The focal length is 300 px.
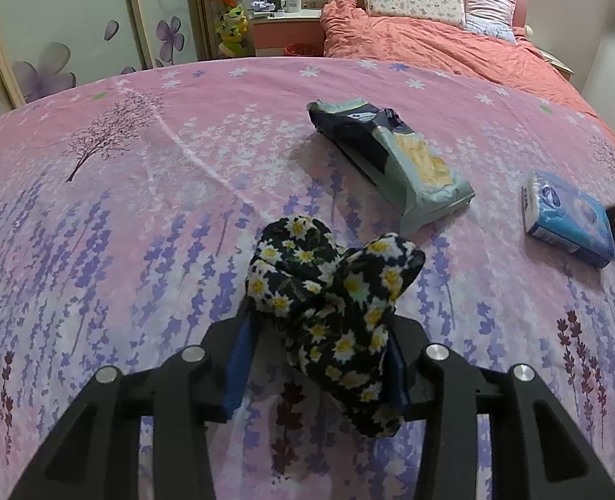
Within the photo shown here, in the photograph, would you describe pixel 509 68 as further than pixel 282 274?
Yes

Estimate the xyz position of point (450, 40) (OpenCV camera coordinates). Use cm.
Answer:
(72.1, -103.8, 111.6)

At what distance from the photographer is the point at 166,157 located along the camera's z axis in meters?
0.19

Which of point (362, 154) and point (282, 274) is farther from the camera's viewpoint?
point (362, 154)

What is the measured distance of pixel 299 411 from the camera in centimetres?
10.3

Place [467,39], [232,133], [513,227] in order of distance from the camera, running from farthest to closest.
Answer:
[467,39]
[232,133]
[513,227]

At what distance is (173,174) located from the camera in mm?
175

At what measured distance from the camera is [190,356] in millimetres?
76

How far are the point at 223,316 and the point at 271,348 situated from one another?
0.080ft

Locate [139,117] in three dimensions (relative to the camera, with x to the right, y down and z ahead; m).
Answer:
(-0.153, -0.116, 0.222)

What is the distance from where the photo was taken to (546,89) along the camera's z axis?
0.89 m

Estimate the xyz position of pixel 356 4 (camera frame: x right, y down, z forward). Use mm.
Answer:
(270, -1381, 1272)

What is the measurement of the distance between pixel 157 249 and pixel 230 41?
192.8 cm

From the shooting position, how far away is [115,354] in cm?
11.0

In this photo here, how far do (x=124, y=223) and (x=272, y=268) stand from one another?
10.9cm

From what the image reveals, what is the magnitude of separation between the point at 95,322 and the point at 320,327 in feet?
0.36

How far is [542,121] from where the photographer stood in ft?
0.75

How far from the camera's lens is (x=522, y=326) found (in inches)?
4.55

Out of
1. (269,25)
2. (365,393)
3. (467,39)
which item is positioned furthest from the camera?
(269,25)

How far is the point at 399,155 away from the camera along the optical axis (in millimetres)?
136

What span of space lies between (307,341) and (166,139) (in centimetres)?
18.6

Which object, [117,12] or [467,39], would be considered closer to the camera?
[117,12]

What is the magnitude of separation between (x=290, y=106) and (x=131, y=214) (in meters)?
0.14
